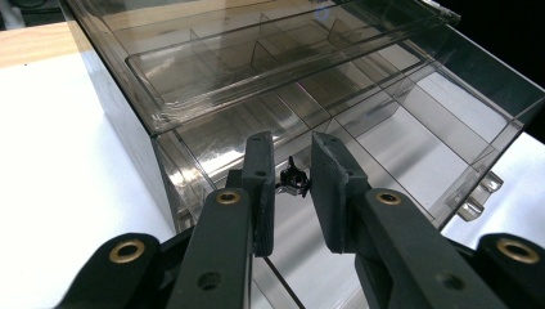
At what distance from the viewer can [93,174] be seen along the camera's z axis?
194 mm

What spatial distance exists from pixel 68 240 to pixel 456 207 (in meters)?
0.207

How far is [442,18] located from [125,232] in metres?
0.264

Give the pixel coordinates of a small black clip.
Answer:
(294, 178)

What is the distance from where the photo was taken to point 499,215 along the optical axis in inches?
9.18

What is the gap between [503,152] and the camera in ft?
0.450

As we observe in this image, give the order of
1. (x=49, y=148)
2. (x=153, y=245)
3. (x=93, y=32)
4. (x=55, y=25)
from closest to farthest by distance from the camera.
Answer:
(x=153, y=245), (x=93, y=32), (x=49, y=148), (x=55, y=25)

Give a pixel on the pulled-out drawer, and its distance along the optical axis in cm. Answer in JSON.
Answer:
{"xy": [411, 148], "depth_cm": 26.3}

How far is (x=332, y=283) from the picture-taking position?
0.572ft

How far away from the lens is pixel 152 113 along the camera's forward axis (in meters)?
0.098

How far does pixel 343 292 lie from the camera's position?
0.172 metres

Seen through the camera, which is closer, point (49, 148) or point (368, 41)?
point (368, 41)

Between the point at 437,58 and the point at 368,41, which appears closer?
the point at 368,41

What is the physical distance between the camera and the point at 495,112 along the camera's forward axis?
20.1 centimetres

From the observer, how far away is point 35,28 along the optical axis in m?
0.305

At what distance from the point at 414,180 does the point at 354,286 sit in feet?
0.371

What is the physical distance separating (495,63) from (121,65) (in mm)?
234

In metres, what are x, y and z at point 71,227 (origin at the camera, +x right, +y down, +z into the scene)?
(-0.124, 0.045, 0.171)

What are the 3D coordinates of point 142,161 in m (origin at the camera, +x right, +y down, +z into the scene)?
(-0.070, 0.004, 0.149)
